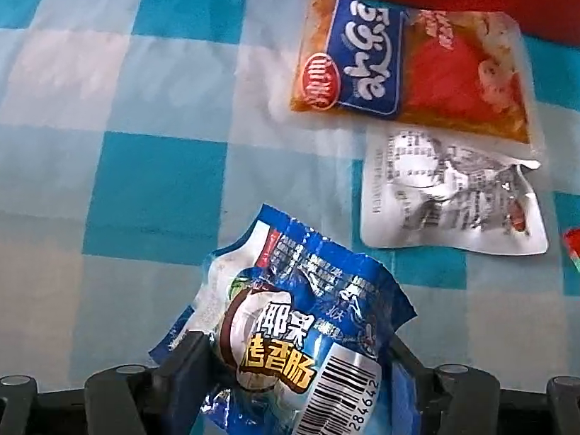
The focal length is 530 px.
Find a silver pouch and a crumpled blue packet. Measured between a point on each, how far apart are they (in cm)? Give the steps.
Silver pouch: at (450, 200), depth: about 22.7 cm
Crumpled blue packet: at (297, 356), depth: about 12.9 cm
Offset across the image: about 8.0 cm
Depth offset = 22.7 - 12.9 = 9.8 cm
Distance = sqrt(offset across the image^2 + depth offset^2) = sqrt(8.0^2 + 9.8^2) = 12.7 cm
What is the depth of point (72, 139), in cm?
21.5
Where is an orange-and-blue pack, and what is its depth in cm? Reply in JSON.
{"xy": [411, 69], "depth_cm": 22.9}
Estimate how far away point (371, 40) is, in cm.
23.0
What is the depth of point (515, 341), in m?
0.219
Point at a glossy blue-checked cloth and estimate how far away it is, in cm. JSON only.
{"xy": [13, 143], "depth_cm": 20.9}
